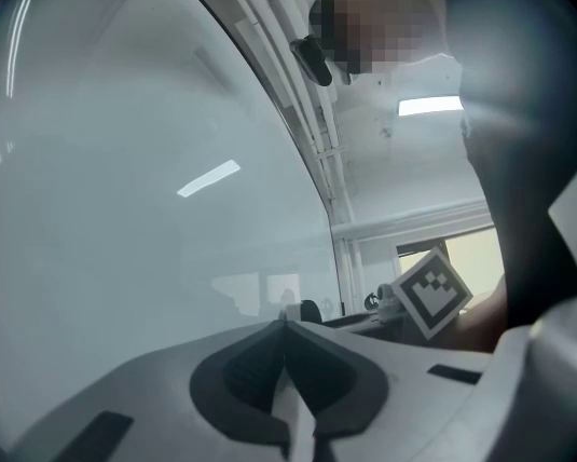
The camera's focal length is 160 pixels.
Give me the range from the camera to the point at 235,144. Roughly 18.4 cm from the viewpoint.
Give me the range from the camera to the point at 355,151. Roughly 256.9 cm from the viewpoint.
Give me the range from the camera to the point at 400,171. Roughly 260.4 cm from the viewpoint.
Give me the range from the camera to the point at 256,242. Roughly 18.4 cm from the viewpoint.
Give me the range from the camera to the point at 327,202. Roughly 287.4 cm from the viewpoint.
